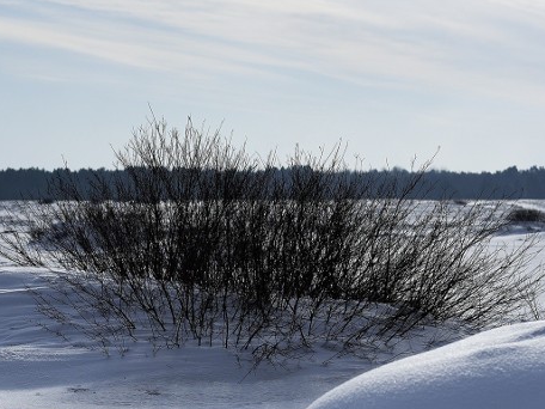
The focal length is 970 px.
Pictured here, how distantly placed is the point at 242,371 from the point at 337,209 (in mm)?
2405

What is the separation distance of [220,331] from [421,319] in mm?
2443

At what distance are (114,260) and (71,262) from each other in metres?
0.94

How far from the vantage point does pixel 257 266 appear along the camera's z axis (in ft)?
34.3

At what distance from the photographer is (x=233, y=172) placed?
34.7ft

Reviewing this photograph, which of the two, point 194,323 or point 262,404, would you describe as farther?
point 194,323

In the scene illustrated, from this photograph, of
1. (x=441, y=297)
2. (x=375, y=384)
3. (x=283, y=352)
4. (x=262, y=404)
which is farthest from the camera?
(x=441, y=297)

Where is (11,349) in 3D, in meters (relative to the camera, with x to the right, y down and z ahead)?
(-2.63, 1.46, 9.65)

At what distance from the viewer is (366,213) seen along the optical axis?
1108 cm

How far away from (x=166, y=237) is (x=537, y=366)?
6548 millimetres

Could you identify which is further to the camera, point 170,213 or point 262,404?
point 170,213

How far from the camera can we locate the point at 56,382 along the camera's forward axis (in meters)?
8.92

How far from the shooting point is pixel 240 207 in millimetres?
10564

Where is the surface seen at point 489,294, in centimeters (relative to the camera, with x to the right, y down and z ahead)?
(265, 110, 1194)

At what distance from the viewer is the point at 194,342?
991cm

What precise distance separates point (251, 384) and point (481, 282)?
13.3 ft

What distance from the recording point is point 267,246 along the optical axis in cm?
1053

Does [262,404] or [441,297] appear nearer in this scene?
[262,404]

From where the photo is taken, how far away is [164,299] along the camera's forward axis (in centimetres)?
1051

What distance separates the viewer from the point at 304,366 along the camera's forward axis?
941cm

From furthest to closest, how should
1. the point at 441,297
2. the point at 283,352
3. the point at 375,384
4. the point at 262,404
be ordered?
the point at 441,297, the point at 283,352, the point at 262,404, the point at 375,384

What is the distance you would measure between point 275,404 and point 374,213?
3.62 meters

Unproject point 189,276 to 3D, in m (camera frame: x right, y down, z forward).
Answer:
(-0.92, 0.80, 10.70)
